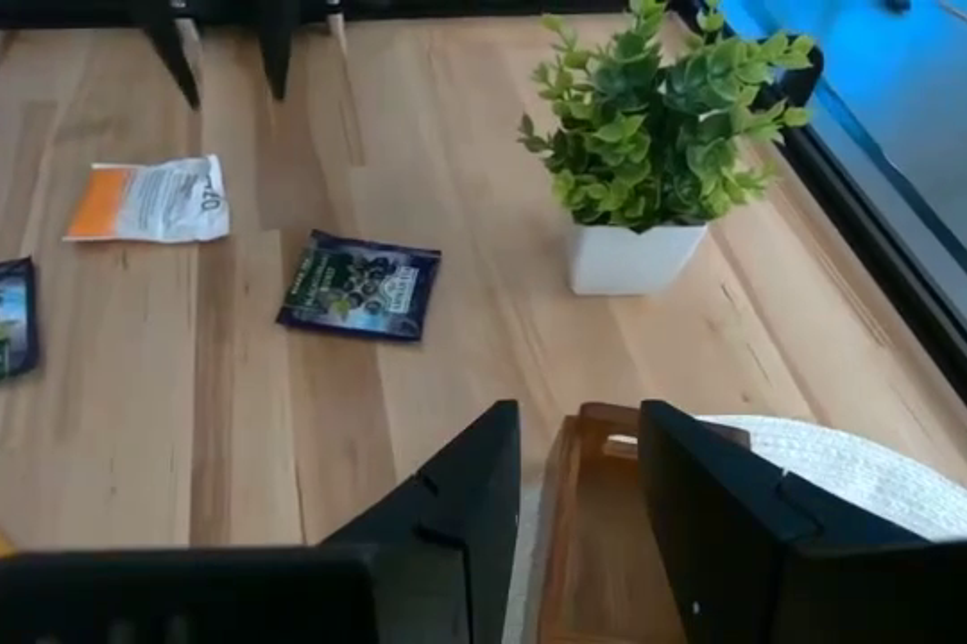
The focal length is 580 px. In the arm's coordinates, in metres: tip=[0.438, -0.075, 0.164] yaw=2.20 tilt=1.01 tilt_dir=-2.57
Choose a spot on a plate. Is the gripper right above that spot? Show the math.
Plate: pixel (846, 473)
Spot straight below the gripper: (527, 594)
Error right in the picture ≈ 0.168 m
Error up in the picture ≈ 0.069 m
Picture right, in the arm's axes = (cos(yaw), sin(yaw)) = (cos(2.20), sin(2.20)) = (-0.589, 0.808)
Picture up, in the arm's axes = (-sin(yaw), cos(yaw)) = (-0.808, -0.589)
Move = error right × picture right + error up × picture up = 0.168 × (-0.589, 0.808) + 0.069 × (-0.808, -0.589) = (-0.155, 0.095) m
Target = tip + move = (0.438, -0.075) + (-0.155, 0.095) = (0.283, 0.020) m
Length of the move = √((-0.155)² + 0.095²) = 0.182 m
Lined up (within 0.02 m)? 0.182 ≥ 0.02, so no
